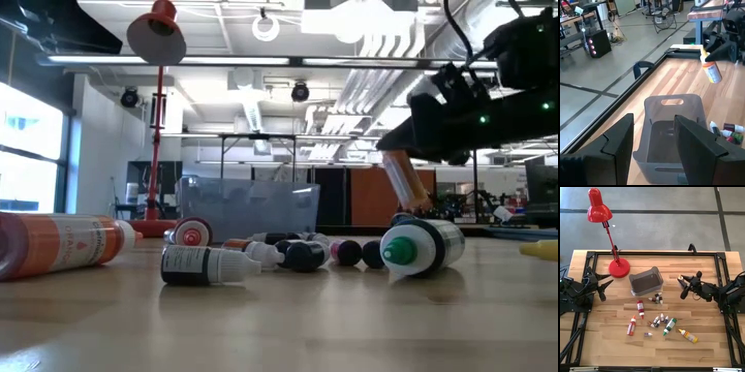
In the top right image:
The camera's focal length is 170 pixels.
What horizontal-and-vertical displacement aligns the gripper with the bin at 662,140 (mm)? Answer in a sentence. -> Slide 40 mm to the right and 193 mm down.
Test item: indicate whether the orange squeeze bottle at 712,71 is located left or right of the gripper. Tell me briefly. -> right
What forward distance along the gripper's pointing direction separates the fingertips from the bin at 662,140 (mm)? Tell me briefly. -> Looks like 252 mm.
tcp to the orange squeeze bottle at 712,71 along the approach axis, how far
[mm] Answer in a sentence. -> It's 332 mm.
